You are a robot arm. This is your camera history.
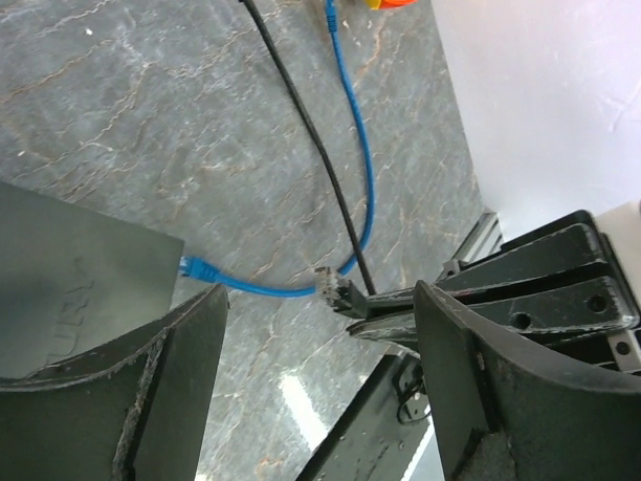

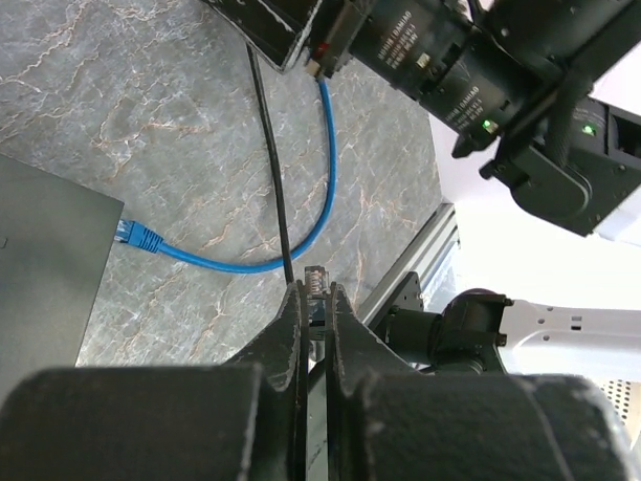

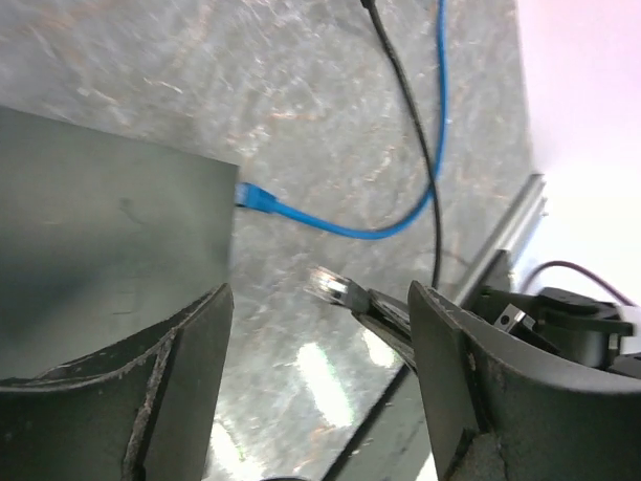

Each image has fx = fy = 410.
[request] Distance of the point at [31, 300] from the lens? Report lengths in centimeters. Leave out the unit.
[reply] 14.5
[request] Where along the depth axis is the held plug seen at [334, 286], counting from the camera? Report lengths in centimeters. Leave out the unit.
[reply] 18.2
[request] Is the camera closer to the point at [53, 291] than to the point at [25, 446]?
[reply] No.
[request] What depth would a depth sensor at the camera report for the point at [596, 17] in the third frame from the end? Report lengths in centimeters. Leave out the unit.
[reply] 51.2
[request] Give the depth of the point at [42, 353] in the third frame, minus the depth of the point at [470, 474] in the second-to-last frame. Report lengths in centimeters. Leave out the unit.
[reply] 12.0
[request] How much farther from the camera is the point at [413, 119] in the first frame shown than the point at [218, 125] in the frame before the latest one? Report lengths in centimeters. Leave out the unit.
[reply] 21.5
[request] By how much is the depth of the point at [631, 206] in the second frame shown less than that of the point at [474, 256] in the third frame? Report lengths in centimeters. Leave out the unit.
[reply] 25.6
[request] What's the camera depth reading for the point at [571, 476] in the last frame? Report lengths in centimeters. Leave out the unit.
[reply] 5.7
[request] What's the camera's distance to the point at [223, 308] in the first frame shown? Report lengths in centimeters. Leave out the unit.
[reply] 14.8
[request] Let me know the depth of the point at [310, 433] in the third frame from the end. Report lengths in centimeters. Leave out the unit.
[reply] 34.9
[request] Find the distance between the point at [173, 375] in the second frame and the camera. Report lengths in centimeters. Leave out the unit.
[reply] 3.4
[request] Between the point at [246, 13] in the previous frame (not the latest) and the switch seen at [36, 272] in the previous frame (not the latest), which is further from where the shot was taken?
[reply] point at [246, 13] in the previous frame (not the latest)
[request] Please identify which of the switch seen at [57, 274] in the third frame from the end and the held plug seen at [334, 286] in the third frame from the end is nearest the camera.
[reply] held plug
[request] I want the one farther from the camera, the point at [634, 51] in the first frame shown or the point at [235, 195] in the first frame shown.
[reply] point at [634, 51] in the first frame shown
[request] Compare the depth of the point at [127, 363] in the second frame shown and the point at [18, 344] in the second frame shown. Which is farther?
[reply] point at [127, 363] in the second frame shown
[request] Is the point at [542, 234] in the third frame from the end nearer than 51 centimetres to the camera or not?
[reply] Yes.
